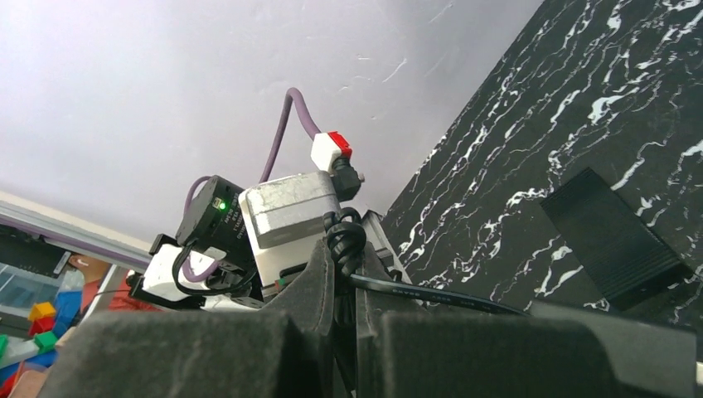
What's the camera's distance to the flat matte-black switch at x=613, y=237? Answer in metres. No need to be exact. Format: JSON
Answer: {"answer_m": 0.34}
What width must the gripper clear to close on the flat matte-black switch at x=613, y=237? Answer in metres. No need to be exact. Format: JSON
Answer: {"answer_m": 0.07}
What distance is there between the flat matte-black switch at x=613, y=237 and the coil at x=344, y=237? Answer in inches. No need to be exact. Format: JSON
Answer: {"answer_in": 13}
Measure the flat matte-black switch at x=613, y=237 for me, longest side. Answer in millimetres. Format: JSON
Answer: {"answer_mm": 139}
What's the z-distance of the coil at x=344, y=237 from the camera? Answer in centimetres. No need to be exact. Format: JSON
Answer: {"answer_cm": 12}
